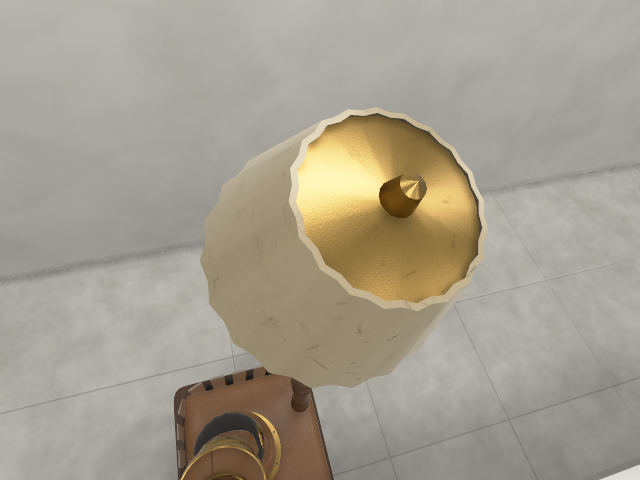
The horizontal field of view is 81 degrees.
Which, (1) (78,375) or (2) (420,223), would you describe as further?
(1) (78,375)

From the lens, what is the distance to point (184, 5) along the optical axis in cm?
110.7

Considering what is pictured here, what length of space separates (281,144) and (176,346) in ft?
5.945

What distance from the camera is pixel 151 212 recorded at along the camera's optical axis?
5.969 ft

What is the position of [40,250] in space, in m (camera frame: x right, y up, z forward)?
(-1.374, -0.052, 1.840)

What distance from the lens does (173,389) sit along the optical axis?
68.14 inches

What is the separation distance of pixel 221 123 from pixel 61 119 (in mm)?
543

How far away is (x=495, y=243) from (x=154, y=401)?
204.1 cm

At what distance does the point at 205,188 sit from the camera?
1.778 metres

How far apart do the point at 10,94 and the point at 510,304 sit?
7.765 ft

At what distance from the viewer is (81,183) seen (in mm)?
1560

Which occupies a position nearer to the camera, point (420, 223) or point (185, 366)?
point (420, 223)

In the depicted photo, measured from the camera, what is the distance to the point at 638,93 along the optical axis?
2040mm

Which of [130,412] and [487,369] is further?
[487,369]

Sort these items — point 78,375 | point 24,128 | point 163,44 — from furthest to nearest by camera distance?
1. point 78,375
2. point 24,128
3. point 163,44

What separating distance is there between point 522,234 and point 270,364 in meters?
2.444

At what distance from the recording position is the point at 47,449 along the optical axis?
1576 mm

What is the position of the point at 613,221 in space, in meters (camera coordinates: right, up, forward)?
(1.910, 0.120, 2.435)

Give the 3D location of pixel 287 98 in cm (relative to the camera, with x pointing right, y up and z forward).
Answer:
(-12.8, 55.7, 147.4)

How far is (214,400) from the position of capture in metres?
1.067

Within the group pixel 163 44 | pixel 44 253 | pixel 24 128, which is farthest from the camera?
pixel 44 253

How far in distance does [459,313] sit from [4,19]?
2147 mm

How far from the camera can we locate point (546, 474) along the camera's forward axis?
1645mm
